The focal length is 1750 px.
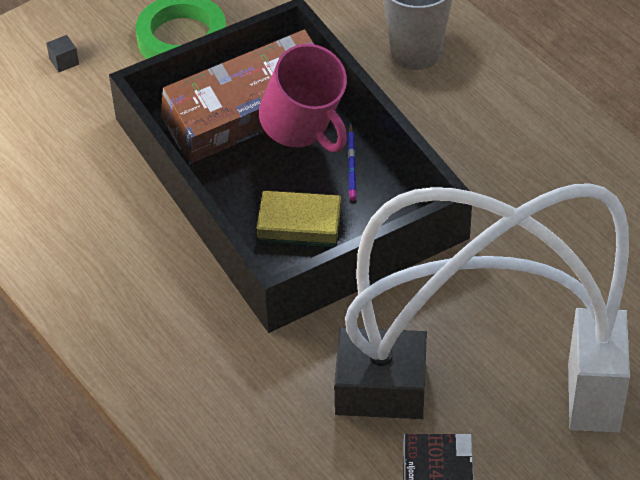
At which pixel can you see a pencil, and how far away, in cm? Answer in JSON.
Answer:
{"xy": [351, 164], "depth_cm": 203.7}

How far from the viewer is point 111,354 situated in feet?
6.164

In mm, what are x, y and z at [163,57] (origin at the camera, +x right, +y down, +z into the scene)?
(-185, -216, 2069)

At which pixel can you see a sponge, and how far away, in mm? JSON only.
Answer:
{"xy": [299, 218], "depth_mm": 1962}

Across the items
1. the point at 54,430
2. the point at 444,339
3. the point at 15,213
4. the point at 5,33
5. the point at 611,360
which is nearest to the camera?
the point at 611,360

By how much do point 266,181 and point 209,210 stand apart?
0.464 feet

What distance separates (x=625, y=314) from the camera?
1.772m

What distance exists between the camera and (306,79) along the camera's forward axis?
2.019 metres

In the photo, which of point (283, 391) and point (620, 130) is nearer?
point (283, 391)

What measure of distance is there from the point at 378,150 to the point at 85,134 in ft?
1.155

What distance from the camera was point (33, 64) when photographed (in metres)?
2.176

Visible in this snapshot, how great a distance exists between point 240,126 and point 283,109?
0.109 m

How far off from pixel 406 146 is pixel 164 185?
28.5 centimetres

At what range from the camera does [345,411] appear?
1.812 meters

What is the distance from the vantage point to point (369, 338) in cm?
177.5

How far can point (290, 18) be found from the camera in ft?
6.992

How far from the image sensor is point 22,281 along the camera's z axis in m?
1.948

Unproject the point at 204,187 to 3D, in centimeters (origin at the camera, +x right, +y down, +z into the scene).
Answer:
(-13.4, -6.1, 203.0)

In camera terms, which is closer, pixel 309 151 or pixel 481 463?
pixel 481 463
